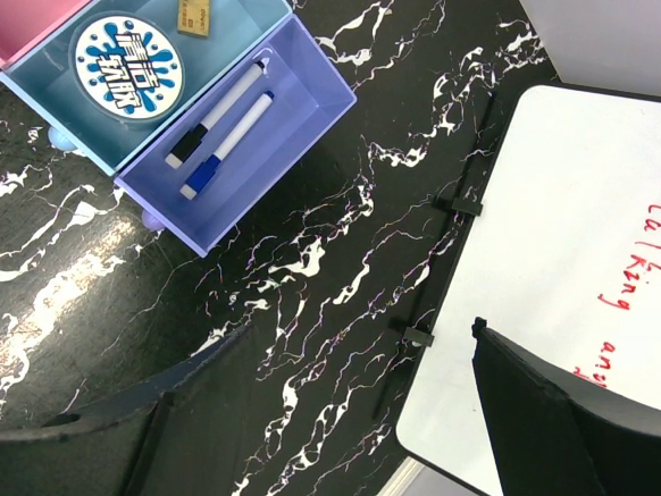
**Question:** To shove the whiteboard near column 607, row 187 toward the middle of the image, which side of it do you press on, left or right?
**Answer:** Right.

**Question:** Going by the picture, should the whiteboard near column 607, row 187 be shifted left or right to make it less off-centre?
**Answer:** Left.

